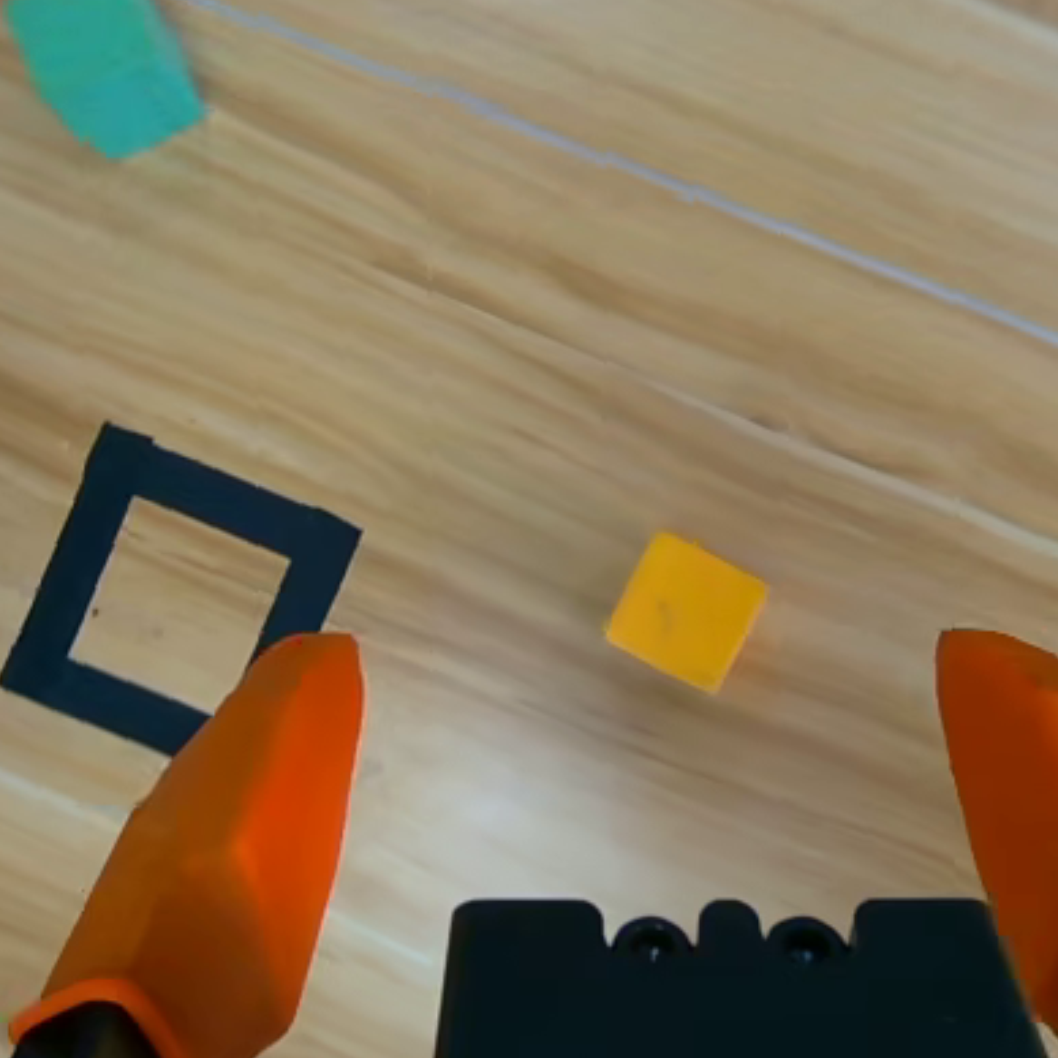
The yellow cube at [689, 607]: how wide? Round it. approximately 4 centimeters
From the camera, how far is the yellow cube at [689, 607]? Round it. approximately 34 centimeters
